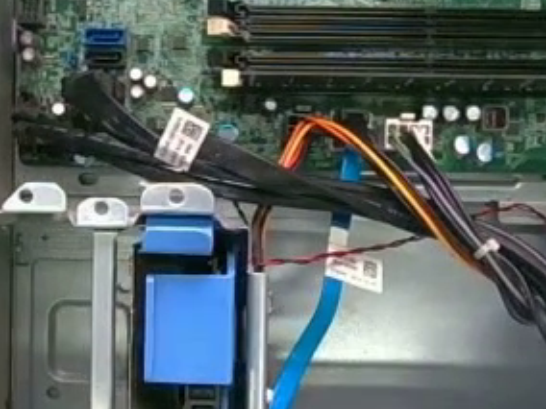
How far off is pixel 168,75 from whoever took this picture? Pixel 168,75 sits about 321 mm away.
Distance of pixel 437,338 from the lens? Maybe 348 mm.
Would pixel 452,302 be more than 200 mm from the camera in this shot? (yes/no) Yes.
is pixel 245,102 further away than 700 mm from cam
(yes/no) No.
